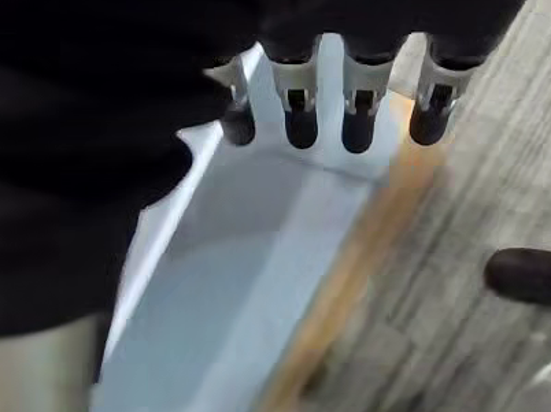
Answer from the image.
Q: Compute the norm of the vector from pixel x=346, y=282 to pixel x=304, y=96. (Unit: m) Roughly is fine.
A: Roughly 0.45 m.
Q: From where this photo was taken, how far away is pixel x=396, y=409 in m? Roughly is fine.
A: Close to 0.61 m.
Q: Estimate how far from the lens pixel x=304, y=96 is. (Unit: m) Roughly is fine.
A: Pixel x=304, y=96 sits about 0.15 m away.
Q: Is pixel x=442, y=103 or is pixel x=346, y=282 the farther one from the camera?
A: Pixel x=346, y=282 is deeper.
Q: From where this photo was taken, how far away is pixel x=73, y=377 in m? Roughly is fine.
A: About 0.10 m.
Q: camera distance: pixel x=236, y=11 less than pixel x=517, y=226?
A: Yep
